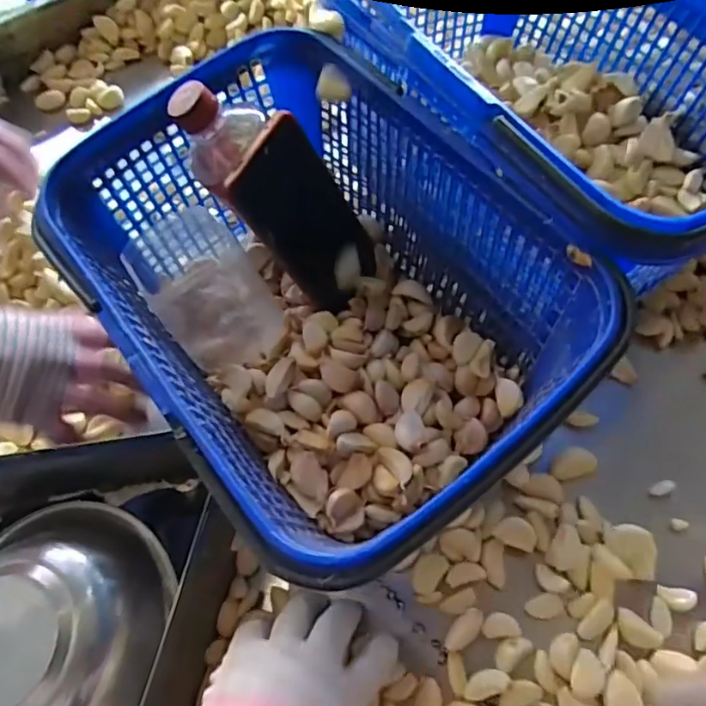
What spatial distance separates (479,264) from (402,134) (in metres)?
0.103

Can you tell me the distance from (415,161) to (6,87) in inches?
22.25

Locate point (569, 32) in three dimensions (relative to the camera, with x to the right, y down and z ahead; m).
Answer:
(0.187, -0.278, 0.524)

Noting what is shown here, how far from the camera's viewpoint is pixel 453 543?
43.0cm

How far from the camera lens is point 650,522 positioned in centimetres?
44.7

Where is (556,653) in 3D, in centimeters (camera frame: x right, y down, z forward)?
(13.3, 19.6, 39.4)

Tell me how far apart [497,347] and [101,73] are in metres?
0.580

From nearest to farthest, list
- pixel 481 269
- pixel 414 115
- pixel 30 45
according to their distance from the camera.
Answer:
pixel 414 115, pixel 481 269, pixel 30 45

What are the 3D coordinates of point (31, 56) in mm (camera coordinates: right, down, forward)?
(-379, -350, 712)

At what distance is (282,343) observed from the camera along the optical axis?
45.2cm

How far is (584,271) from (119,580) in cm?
36.5

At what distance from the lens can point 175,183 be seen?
0.462 m

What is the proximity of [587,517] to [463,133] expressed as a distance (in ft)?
0.921

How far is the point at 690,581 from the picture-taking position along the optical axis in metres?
0.424

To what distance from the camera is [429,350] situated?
477 millimetres

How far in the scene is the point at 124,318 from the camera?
350 mm

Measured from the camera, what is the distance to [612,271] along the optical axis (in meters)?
0.321

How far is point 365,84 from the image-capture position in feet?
1.325

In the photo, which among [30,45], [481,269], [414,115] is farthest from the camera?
[30,45]

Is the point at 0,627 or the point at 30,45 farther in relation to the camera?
the point at 30,45

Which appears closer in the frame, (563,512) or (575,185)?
(575,185)

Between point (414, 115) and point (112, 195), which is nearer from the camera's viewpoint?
point (414, 115)
